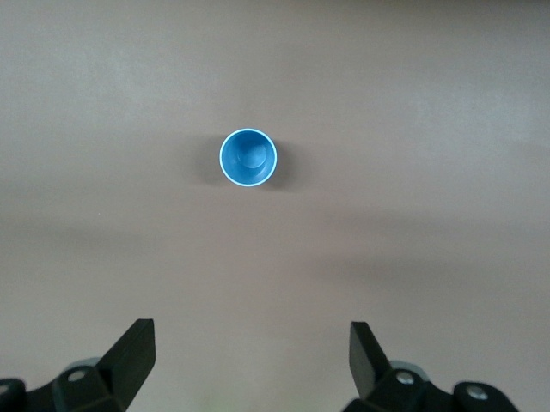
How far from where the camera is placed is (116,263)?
58.8 cm

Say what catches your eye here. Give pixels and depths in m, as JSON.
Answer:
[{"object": "cup", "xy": [248, 158], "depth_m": 0.552}]

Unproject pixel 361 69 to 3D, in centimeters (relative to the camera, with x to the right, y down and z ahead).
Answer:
(13.4, -21.9, 52.7)

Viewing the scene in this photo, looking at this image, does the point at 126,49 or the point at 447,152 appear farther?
the point at 447,152

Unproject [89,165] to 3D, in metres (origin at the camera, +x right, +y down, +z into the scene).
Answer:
(-0.312, -0.070, 0.550)

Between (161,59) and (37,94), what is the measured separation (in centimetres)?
20.7

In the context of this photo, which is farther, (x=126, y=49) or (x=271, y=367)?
(x=271, y=367)

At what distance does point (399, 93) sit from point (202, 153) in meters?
0.335

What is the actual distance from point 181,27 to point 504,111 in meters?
0.536

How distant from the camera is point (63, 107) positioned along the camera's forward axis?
530mm

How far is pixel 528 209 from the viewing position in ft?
1.904

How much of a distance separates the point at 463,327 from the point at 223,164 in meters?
0.542

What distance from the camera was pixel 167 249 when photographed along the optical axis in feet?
1.916

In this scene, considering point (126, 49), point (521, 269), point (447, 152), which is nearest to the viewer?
point (126, 49)

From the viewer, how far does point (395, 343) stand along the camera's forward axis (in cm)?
63.2

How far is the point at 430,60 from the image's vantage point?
0.525m

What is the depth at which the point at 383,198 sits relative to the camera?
57.2 centimetres

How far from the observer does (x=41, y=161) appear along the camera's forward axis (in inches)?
21.55
